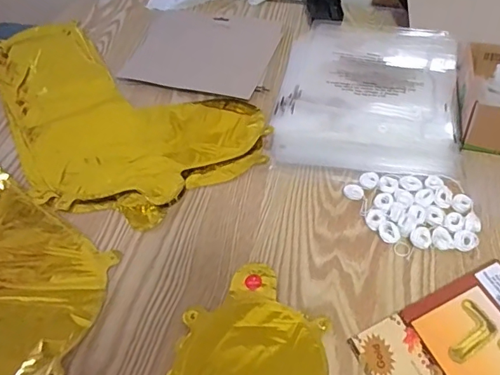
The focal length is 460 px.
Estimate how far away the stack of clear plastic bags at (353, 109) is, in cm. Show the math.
Endpoints: (274, 107), (456, 107)
Real size ≈ 24.3 cm
Size in pixels = 456 − 274 = 182 px
Distance from the camera = focal length × real size / size in pixels = 460 × 24.3 / 182 = 61.4 cm
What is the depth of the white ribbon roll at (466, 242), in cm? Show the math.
Endpoints: (453, 240), (479, 240)
Real size ≈ 2.5 cm
Size in pixels = 479 − 453 = 26 px
Distance from the camera = focal length × real size / size in pixels = 460 × 2.5 / 26 = 44.2 cm
